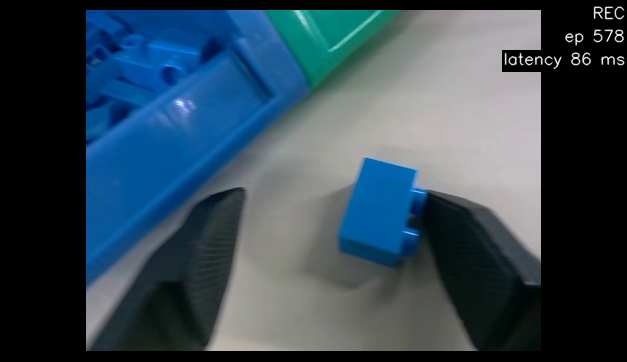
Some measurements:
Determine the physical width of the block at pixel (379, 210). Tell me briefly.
Just about 20mm.
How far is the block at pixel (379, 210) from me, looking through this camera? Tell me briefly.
Close to 89mm.
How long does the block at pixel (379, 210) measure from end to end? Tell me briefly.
About 33mm.
